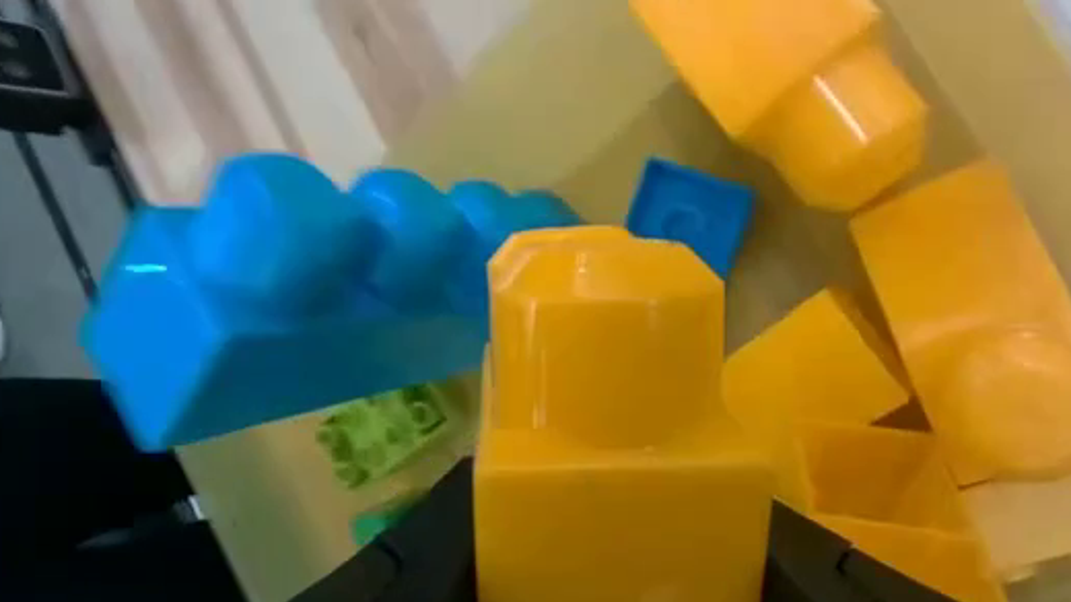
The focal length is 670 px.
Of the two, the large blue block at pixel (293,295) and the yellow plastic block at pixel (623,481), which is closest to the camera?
The yellow plastic block
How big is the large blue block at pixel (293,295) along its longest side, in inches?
About 4.9 inches
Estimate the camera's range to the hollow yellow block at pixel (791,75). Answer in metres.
About 0.120 metres
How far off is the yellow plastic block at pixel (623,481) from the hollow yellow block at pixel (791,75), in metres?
About 0.091 metres
